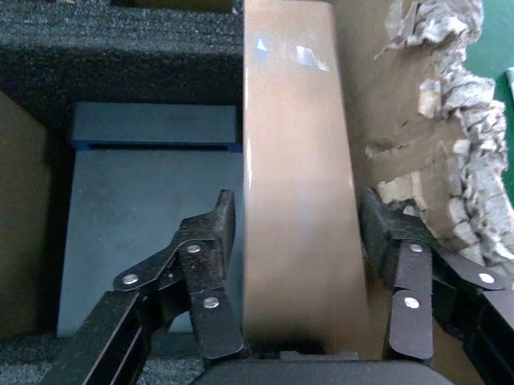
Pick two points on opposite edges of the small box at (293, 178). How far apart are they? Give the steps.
Real span ≈ 4.7 cm
Opposite edges: (243, 178), (352, 178)
Apparent span = 352 − 243 = 109 px
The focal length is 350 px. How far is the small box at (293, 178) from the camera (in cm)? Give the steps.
Depth = focal length × real span ÷ apparent span = 350 × 4.7 ÷ 109 = 15.1 cm
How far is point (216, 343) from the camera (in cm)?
7.8
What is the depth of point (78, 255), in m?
0.323
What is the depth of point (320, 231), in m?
0.141
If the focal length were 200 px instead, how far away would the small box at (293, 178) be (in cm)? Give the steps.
Depth = focal length × real span ÷ apparent span = 200 × 4.7 ÷ 109 = 8.6 cm
